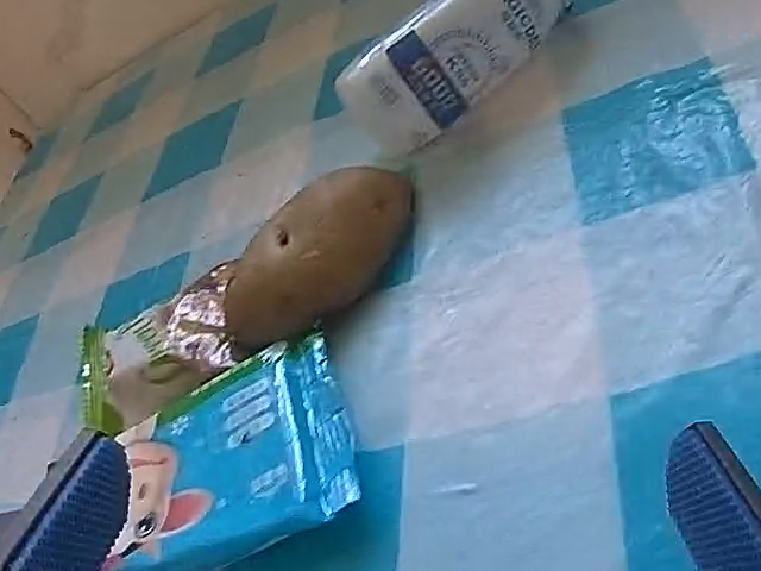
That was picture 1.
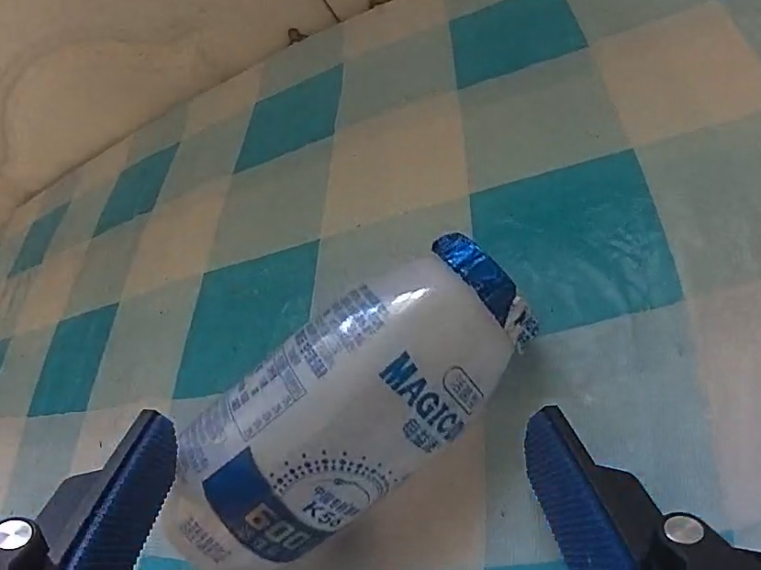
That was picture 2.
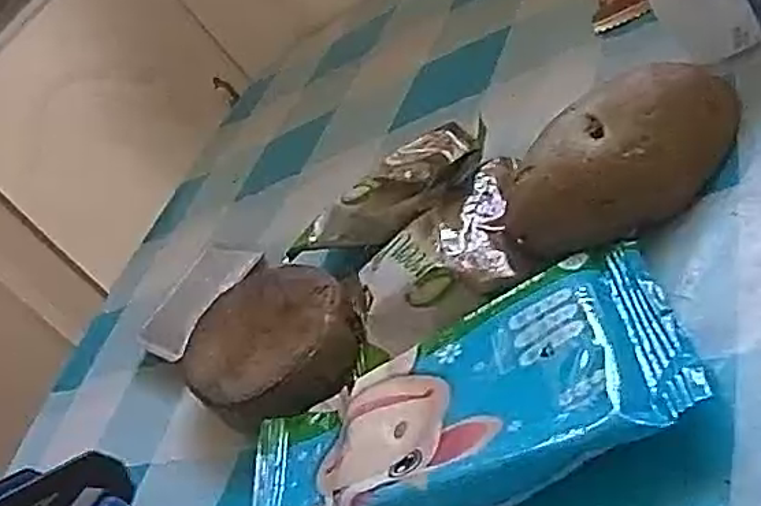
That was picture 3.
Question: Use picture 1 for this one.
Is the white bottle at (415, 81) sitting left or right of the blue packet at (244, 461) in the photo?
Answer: right

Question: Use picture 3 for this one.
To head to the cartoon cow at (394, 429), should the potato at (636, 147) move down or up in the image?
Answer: down

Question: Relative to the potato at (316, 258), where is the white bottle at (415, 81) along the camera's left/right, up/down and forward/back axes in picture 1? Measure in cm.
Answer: right: 3.1 centimetres; up: 6.0 centimetres; forward: 1.8 centimetres

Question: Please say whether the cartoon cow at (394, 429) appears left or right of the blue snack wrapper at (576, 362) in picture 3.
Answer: left

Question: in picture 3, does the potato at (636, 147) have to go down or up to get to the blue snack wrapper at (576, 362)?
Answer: down

